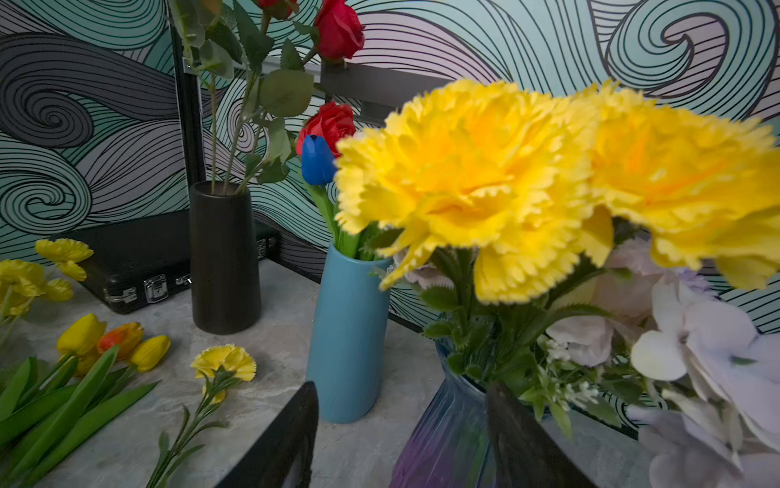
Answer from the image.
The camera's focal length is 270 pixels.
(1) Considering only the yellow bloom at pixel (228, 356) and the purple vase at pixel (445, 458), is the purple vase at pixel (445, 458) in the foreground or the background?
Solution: the foreground
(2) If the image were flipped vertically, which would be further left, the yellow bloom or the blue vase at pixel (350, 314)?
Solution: the yellow bloom
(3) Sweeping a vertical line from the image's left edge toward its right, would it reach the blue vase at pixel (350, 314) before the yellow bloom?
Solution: no
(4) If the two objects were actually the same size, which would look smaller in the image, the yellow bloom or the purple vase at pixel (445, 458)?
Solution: the yellow bloom
